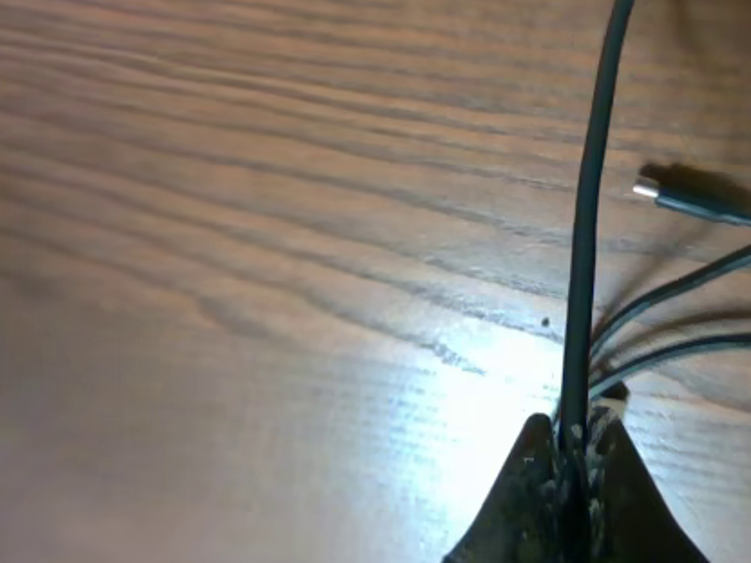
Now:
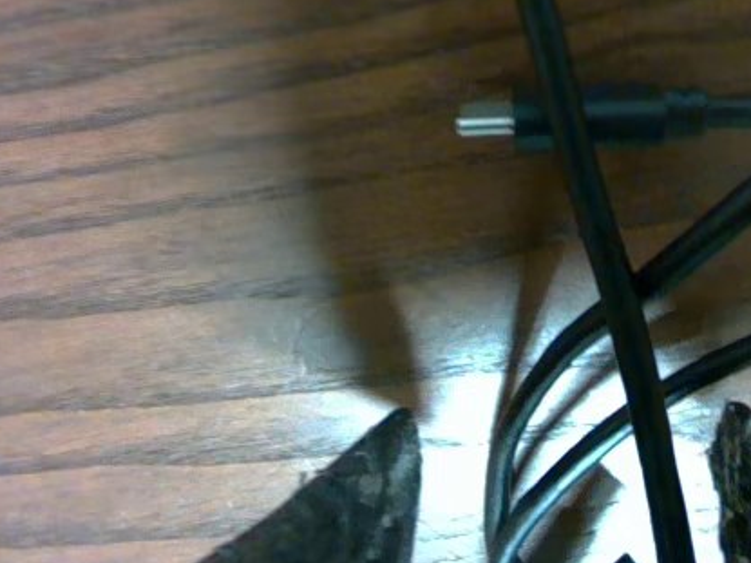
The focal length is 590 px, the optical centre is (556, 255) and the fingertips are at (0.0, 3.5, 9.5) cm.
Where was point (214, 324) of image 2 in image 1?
[480, 235]
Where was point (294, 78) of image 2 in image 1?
[573, 140]
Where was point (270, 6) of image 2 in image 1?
[578, 109]
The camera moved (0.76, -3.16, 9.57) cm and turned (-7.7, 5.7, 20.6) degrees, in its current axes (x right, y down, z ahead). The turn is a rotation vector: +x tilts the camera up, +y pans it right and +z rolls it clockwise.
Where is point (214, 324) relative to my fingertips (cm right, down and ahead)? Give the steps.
In image 1: (480, 235)
Lens distortion: small
Corrected for the turn = (480, 235) rotated by (7.7, -5.7, -20.6) degrees = (403, 195)
Parallax in x = 403 - 214 = 189 px
Pixels from centre = 403 - 556 = -153 px
Depth = (focal length × move right - pixels from centre × move ahead) / parallax = (590 × 0.76 - (-153) × 9.57) / 189 = (448.4 - (-1464.21)) / 189 = 1912.61 / 189 = 10.1 cm
Right of the camera = (x - centre x) × depth / focal length = (214 - 556) × 10.1 / 590 = -5.9 cm
Down from the camera = (y - centre y) × depth / focal length = (324 - 255) × 10.1 / 590 = 1.2 cm
Offset = (right, down, depth) - fingertips = (-5.9, 1.2, 10.1) - (0.0, 3.5, 9.5) = (-5.9, -2.3, 0.6) cm
Between the fingers? no
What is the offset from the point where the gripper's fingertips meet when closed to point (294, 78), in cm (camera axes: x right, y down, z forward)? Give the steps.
In image 1: (573, 140)
Lens distortion: small
Corrected for the turn = (573, 140) rotated by (7.7, -5.7, -20.6) degrees = (457, 68)
Parallax in x = 457 - 294 = 163 px
Pixels from centre = 457 - 556 = -99 px
Depth = (focal length × move right - pixels from centre × move ahead) / parallax = (590 × 0.76 - (-99) × 9.57) / 163 = (448.4 - (-947.43)) / 163 = 1395.83 / 163 = 8.6 cm
Right of the camera = (x - centre x) × depth / focal length = (294 - 556) × 8.6 / 590 = -3.8 cm
Down from the camera = (y - centre y) × depth / focal length = (78 - 255) × 8.6 / 590 = -2.6 cm
Offset = (right, down, depth) - fingertips = (-3.8, -2.6, 8.6) - (0.0, 3.5, 9.5) = (-3.8, -6.1, -0.9) cm
Between the fingers? no
